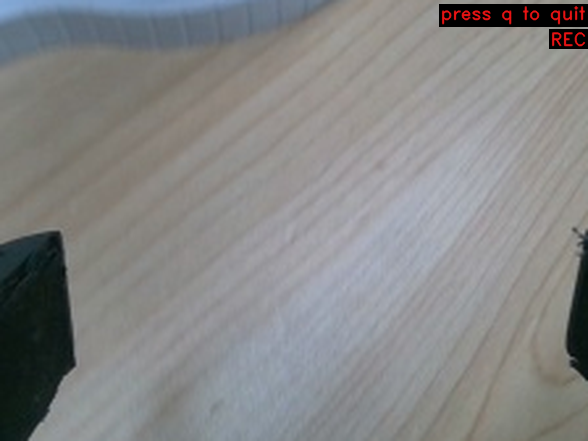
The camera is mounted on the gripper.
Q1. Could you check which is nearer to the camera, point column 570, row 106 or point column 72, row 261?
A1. point column 72, row 261

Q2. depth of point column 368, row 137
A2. 6.6 inches

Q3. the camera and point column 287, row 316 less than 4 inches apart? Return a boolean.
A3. false

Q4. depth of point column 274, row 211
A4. 6.2 inches

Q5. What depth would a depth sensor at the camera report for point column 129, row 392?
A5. 5.3 inches

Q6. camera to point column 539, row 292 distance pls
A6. 5.8 inches

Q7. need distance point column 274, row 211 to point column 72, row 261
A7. 2.2 inches

